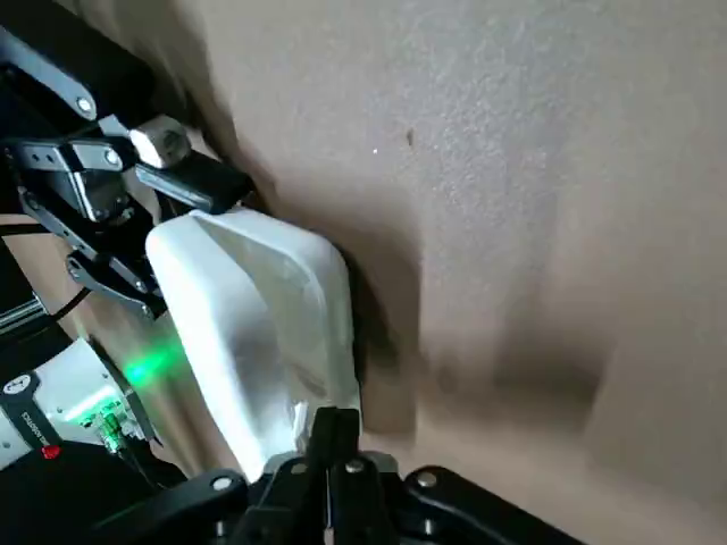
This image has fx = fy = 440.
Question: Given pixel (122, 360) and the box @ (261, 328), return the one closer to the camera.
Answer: the box @ (261, 328)

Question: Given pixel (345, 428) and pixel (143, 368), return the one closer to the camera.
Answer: pixel (345, 428)

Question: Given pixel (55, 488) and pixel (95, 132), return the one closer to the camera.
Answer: pixel (95, 132)

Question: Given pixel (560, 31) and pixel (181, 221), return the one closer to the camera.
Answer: pixel (560, 31)

